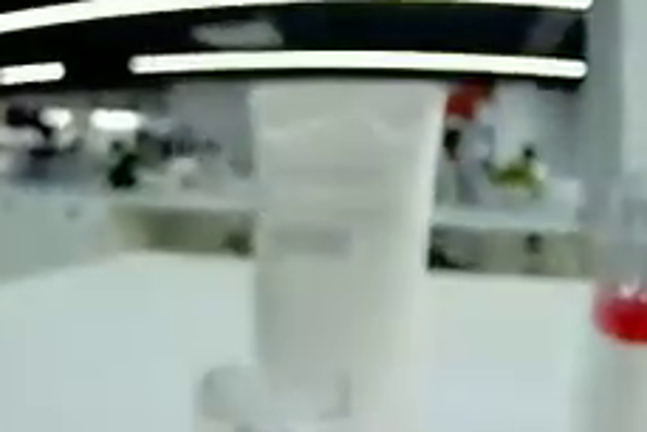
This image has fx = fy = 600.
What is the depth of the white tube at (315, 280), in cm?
17.6
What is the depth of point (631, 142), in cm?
225.8
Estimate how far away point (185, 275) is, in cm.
89.2
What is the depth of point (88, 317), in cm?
61.8
